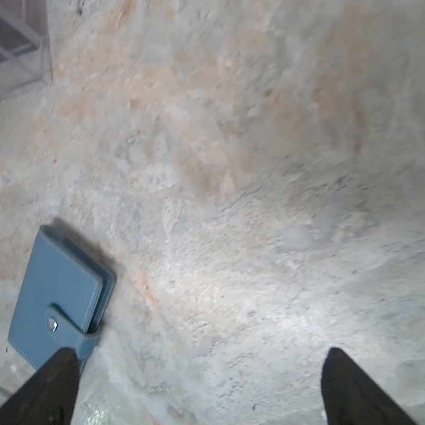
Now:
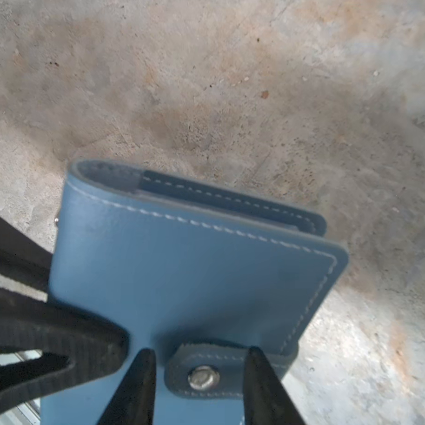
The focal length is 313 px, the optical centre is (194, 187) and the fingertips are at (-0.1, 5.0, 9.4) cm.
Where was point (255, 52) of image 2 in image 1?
[45, 138]
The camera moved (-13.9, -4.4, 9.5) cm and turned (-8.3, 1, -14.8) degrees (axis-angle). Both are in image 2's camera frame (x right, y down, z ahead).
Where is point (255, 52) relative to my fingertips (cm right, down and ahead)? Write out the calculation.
In image 1: (45, 138)
Lens distortion: small
With the camera's turn undone = (45, 138) rotated by (8.3, -1, 14.8) degrees = (56, 50)
Shift in x = 56 − 255 = -199 px
Pixels from centre = 56 − 194 = -138 px
Depth = (focal length × move right − pixels from centre × move ahead) / shift = (313 × (-13.9) − (-138) × 9.5) / (-199) = (-4350.7 − (-1311)) / (-199) = -3039.7 / (-199) = 15.3 cm
Right of the camera ≈ 3.0 cm
Down from the camera ≈ -6.2 cm
From the fingertips = (right, down, depth) − fingertips = (3.0, -6.2, 15.3) − (-0.1, 5.0, 9.4) = (3.1, -11.2, 5.9) cm
Between the fingers? no
